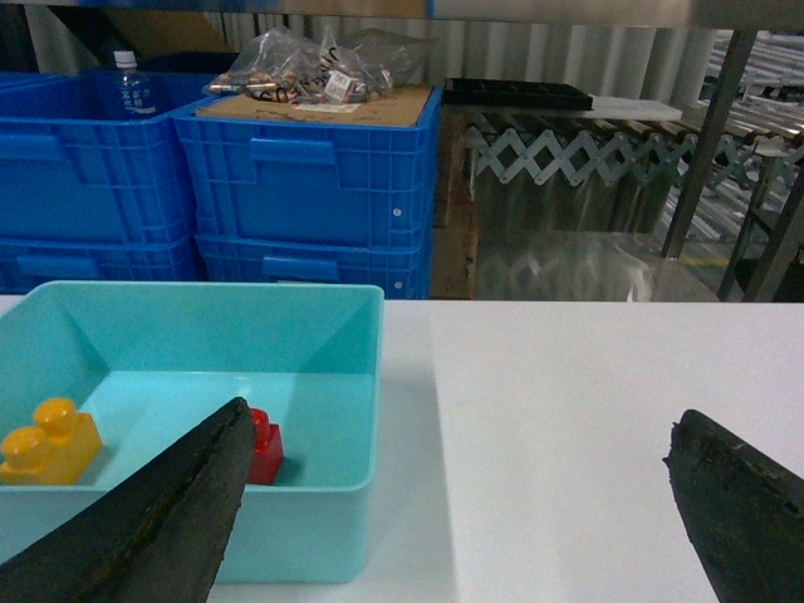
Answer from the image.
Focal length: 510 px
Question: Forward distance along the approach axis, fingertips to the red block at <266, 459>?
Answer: Approx. 0.196 m.

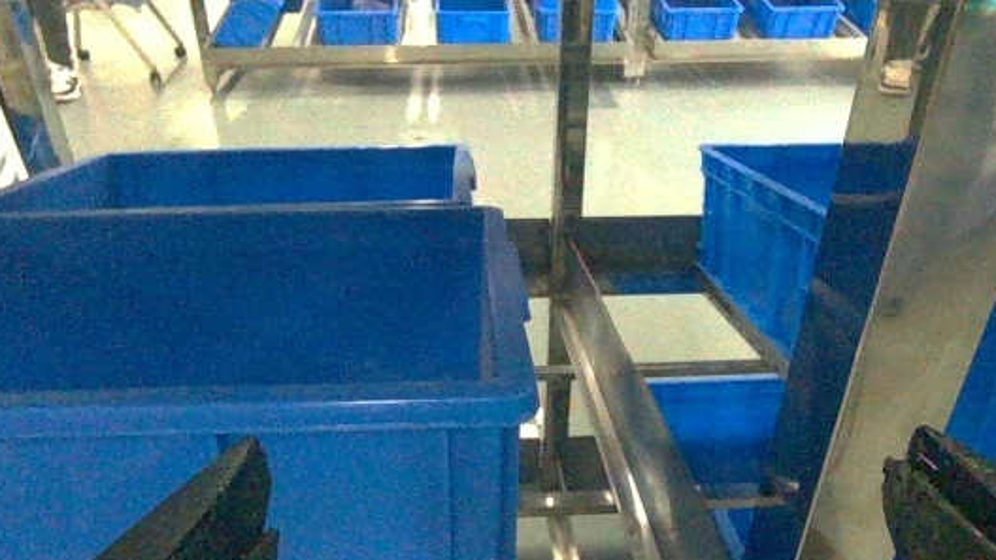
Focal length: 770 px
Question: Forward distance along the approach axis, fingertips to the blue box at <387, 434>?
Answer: Approx. 0.182 m.

